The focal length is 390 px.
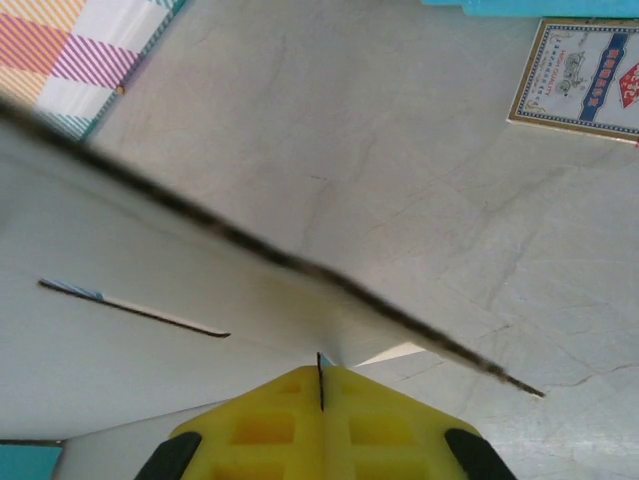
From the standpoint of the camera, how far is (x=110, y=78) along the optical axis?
1.873ft

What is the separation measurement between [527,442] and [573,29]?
269 millimetres

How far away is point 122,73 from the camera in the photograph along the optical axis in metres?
0.569

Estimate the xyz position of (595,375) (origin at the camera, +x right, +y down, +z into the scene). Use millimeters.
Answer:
(179, 85, 247)

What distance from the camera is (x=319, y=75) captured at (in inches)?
13.82

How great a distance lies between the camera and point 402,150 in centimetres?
31.0

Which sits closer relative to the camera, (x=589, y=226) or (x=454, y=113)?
(x=589, y=226)

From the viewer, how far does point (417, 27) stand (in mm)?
292

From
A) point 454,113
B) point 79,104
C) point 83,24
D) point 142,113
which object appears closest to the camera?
point 454,113

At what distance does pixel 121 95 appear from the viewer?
0.583 metres

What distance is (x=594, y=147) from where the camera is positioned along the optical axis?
0.234 m

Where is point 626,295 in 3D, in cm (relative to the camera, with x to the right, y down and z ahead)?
(18.7, 3.2, 23.3)

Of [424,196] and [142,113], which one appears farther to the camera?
[142,113]

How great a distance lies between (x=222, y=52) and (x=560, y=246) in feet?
1.234

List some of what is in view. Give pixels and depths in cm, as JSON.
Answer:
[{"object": "playing-card pack", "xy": [580, 76], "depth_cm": 22.0}]

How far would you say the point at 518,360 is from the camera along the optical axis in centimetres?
27.5

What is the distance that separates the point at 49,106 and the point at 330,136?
0.490 metres

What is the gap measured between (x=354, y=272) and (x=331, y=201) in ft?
0.222
